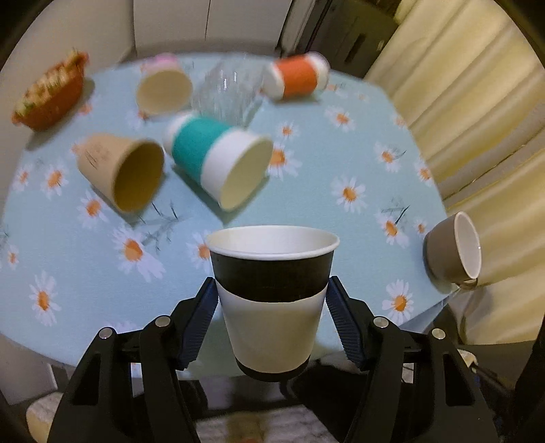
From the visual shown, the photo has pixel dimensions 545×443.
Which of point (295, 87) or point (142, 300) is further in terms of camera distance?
point (295, 87)

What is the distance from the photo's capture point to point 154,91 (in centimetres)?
18.4

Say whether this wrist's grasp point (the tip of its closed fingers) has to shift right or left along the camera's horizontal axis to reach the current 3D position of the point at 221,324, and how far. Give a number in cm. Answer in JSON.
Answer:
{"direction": "left", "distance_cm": 4.5}

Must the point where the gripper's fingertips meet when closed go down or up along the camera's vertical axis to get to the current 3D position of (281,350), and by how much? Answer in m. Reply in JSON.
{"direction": "down", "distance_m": 0.031}

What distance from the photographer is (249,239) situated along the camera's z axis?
0.439 feet

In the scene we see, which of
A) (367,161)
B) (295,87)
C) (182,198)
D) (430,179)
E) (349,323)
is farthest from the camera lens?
(430,179)

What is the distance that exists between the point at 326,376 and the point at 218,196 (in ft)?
1.460

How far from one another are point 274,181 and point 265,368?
0.183 meters

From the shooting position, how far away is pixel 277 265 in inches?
3.28

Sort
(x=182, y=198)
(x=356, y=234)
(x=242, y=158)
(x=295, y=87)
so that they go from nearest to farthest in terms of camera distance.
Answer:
(x=242, y=158) → (x=182, y=198) → (x=356, y=234) → (x=295, y=87)

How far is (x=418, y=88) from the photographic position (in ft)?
2.086

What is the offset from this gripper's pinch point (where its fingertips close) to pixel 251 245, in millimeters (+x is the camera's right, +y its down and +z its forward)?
(-13, -24, 0)

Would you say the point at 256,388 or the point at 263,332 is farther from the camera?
the point at 256,388

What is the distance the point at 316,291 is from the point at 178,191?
170 mm

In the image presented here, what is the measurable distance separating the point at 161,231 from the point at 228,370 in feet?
0.470

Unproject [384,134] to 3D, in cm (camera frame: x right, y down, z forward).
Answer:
(20.5, -17.4, 32.5)

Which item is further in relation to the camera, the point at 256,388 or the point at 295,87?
the point at 256,388

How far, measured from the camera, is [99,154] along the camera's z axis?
0.129 metres

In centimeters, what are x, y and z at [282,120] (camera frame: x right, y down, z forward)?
(1.3, -15.1, 26.7)

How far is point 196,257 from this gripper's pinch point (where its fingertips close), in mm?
88

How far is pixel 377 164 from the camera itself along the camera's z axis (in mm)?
288

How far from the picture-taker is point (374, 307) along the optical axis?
0.684ft

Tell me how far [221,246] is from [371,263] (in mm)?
185

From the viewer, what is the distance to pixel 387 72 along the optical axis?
0.750 metres

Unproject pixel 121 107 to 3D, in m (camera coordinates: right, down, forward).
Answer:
(-0.227, -0.181, 0.214)

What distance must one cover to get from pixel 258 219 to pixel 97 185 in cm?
16.5

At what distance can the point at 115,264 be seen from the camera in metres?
0.159
